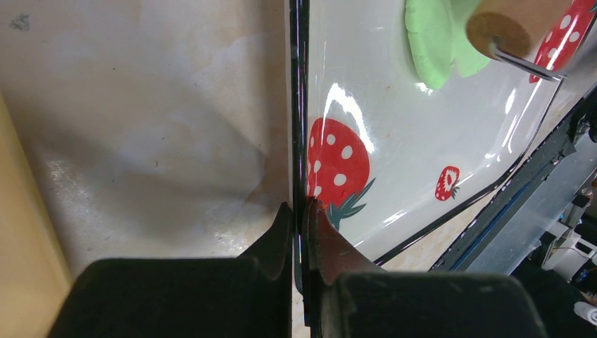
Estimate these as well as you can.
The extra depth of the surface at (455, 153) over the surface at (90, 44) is 16 centimetres.
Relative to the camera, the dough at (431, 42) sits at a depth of 15 centimetres.
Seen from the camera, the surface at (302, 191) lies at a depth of 14 centimetres.
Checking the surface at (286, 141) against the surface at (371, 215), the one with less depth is the surface at (286, 141).
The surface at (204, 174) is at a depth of 12 centimetres.
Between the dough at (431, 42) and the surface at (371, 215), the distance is 11 centimetres.
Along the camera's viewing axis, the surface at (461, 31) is 16 centimetres out.
